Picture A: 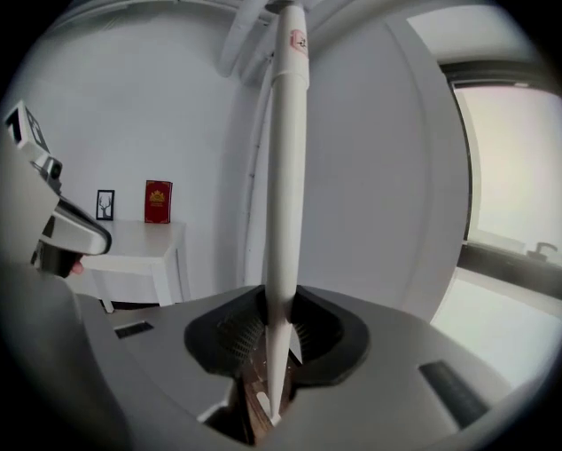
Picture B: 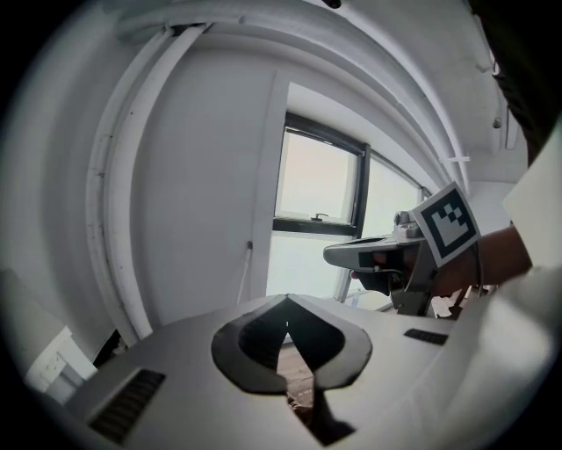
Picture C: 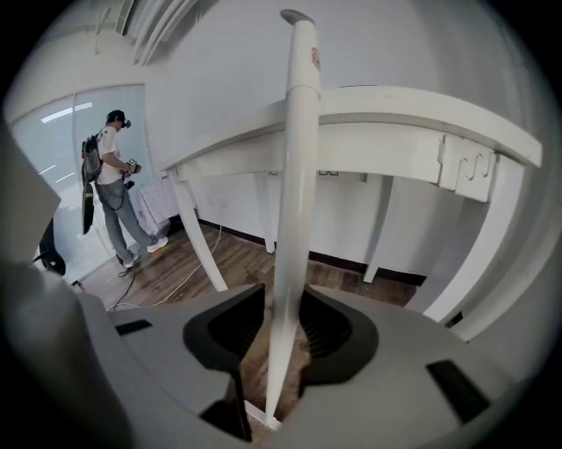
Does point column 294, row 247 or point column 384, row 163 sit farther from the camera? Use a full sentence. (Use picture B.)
Between point column 384, row 163 and point column 294, row 247, the one that lies farther from the camera is point column 384, row 163.
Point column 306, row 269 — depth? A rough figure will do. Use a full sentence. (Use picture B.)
Point column 306, row 269 is at a depth of 113 centimetres.
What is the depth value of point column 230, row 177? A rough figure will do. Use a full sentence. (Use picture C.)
Point column 230, row 177 lies at roughly 100 centimetres from the camera.
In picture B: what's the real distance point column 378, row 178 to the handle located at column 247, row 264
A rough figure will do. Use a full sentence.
The estimated distance from the handle located at column 247, row 264 to point column 378, row 178 is 155 centimetres.
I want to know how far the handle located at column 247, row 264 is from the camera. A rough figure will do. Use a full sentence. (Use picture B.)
Relative to the camera, the handle located at column 247, row 264 sits at a depth of 67 centimetres.
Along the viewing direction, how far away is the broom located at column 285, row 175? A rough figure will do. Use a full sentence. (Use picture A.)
By my estimate, the broom located at column 285, row 175 is 7 centimetres from the camera.
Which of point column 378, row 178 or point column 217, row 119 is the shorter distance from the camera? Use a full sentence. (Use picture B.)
The nearer to the camera, of point column 378, row 178 and point column 217, row 119, is point column 217, row 119.
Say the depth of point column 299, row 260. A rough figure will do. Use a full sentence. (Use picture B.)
The camera's distance to point column 299, row 260 comes out to 110 centimetres.
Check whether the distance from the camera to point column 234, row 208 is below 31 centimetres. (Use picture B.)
No.
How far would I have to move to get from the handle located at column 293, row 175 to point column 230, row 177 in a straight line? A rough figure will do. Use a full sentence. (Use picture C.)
A straight line from the handle located at column 293, row 175 to point column 230, row 177 would be 107 centimetres long.
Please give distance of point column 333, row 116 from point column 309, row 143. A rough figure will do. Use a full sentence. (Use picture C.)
The distance separating point column 333, row 116 and point column 309, row 143 is roughly 4 centimetres.
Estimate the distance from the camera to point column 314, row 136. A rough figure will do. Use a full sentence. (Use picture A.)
In camera coordinates, point column 314, row 136 has a depth of 56 centimetres.
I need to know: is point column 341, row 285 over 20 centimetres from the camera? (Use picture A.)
Yes.
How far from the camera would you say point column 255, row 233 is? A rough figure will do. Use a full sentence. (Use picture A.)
Relative to the camera, point column 255, row 233 sits at a depth of 58 centimetres.
